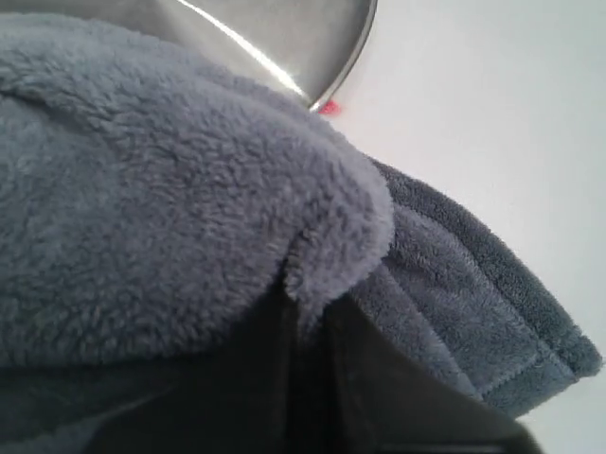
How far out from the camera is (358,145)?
0.798 feet

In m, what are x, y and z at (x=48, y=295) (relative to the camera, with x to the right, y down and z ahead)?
(-0.055, 0.019, 0.102)

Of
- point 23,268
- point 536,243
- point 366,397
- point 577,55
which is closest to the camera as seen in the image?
point 366,397

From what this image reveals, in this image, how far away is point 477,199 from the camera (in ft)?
0.771

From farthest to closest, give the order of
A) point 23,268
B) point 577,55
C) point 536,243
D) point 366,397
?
point 577,55 > point 536,243 > point 23,268 > point 366,397

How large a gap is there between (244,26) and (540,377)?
229 millimetres

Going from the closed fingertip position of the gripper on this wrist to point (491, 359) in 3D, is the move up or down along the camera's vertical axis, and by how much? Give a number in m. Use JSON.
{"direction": "down", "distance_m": 0.029}

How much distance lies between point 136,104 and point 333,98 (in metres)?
0.156

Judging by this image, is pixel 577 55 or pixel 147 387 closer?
pixel 147 387

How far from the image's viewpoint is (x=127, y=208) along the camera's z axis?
4.33 inches

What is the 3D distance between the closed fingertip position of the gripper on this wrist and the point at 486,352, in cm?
10.7

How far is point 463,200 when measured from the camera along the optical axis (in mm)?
234

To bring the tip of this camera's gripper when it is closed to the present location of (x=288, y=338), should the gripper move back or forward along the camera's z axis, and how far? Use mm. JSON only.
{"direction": "back", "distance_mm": 31}

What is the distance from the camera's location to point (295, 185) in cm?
11.1

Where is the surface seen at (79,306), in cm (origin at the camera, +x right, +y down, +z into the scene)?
(-4.8, 2.1, 10.2)

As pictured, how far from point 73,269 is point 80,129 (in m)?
0.033

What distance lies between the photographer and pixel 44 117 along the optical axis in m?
0.111

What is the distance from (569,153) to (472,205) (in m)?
0.060

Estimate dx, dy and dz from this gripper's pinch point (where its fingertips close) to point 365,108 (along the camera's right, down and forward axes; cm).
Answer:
(3.3, -8.7, 13.0)

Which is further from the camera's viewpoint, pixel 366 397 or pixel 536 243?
pixel 536 243

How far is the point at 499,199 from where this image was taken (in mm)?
235

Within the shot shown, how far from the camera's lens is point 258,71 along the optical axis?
0.257 metres

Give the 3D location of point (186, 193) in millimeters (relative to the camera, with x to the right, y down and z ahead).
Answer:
(-27, -3, 110)

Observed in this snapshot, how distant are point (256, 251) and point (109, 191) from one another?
0.037 meters

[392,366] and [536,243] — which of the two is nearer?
[392,366]

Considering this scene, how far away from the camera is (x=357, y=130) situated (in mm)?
246

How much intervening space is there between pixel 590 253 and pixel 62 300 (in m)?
0.228
